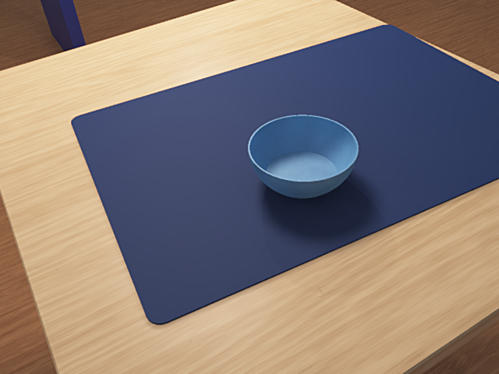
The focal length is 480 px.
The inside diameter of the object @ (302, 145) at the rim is 12 centimeters.
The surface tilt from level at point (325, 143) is 57 degrees.
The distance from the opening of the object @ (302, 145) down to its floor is 4 centimeters.
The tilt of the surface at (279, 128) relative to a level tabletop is 77 degrees.
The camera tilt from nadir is 48 degrees.
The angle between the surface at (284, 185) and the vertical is 9 degrees.
